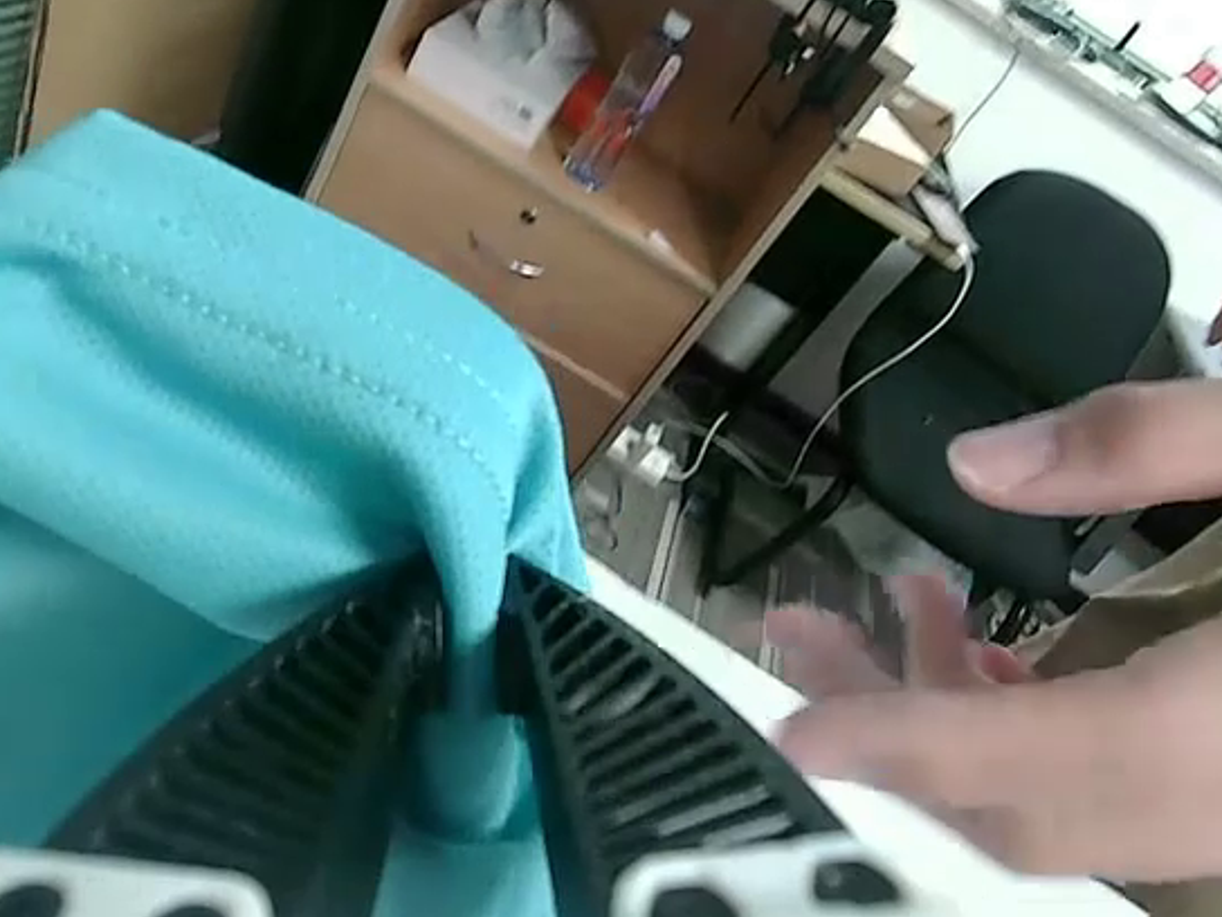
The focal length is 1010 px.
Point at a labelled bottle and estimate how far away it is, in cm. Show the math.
Location: (645, 73)
Edge pixels: (576, 180), (685, 16)
Apparent size = √((685 − 576)² + (180 − 16)²) = 197 px
Real size ≈ 24.2 cm
Distance from the camera = focal length × real size / apparent size = 1010 × 24.2 / 197 = 124.1 cm
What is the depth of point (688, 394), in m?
2.19
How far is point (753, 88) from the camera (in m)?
1.37
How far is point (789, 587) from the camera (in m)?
1.93
